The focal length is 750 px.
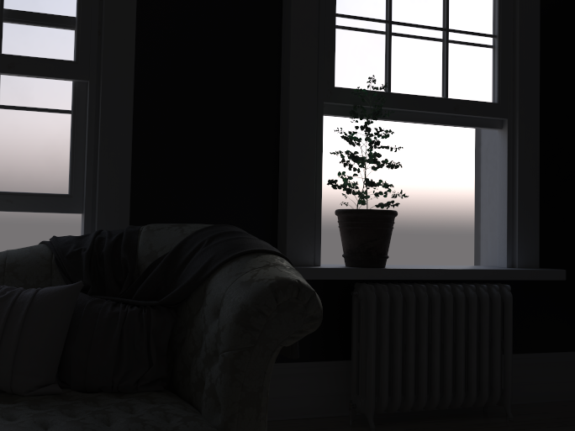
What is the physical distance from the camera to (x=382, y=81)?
15.5ft

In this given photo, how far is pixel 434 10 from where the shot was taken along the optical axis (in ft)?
16.0

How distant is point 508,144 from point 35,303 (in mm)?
3367

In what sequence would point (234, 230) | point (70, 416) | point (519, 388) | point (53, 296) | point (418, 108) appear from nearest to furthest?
point (70, 416), point (53, 296), point (234, 230), point (418, 108), point (519, 388)

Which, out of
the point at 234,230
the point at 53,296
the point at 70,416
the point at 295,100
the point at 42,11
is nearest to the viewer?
the point at 70,416

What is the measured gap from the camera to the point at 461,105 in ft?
16.1

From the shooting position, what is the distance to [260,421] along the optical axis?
2.64 metres

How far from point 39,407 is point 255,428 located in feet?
2.64

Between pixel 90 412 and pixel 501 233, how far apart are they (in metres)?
3.32

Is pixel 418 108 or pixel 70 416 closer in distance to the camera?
pixel 70 416

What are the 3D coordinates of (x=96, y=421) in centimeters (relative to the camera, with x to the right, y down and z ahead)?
(-66, 71, 254)

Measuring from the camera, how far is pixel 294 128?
440 cm

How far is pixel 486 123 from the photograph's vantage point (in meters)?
5.06

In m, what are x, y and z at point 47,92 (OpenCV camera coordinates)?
(-1.30, -0.66, 3.93)

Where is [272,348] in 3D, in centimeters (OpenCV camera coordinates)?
(-5, 47, 266)

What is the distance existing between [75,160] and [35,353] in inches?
54.7

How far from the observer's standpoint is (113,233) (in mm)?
3468

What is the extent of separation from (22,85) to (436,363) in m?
2.84

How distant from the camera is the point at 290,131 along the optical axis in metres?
4.39

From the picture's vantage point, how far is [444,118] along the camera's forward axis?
16.2ft

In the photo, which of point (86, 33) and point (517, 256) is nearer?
point (86, 33)

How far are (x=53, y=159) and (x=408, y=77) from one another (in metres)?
2.27

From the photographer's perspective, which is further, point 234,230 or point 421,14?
point 421,14
